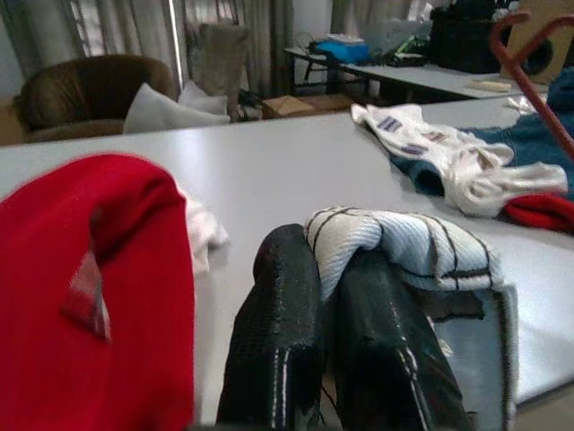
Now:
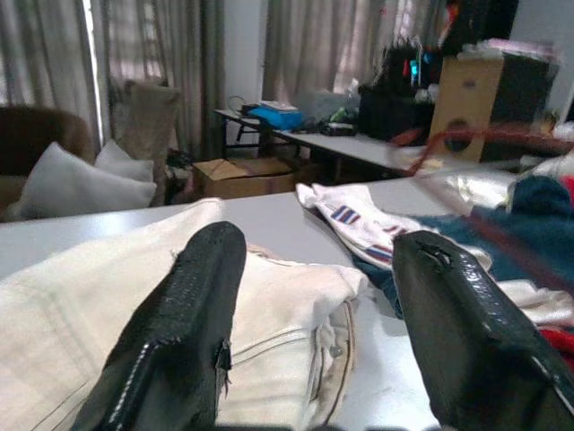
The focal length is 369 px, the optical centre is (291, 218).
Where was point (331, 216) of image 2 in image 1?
[376, 127]
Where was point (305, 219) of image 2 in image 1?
[355, 133]
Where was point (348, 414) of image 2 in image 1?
hidden
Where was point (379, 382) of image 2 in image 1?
hidden
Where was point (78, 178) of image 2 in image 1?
[165, 112]
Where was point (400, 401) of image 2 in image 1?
hidden
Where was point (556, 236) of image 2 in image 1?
out of view
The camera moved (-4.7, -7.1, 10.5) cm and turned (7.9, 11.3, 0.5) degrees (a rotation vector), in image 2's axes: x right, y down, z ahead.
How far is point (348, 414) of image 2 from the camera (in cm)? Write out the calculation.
In image 1: hidden, so can't triangulate
Depth by eye ~ 27.5 cm
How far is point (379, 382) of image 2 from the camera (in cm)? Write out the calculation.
In image 1: hidden, so can't triangulate
Depth by eye ~ 30.7 cm
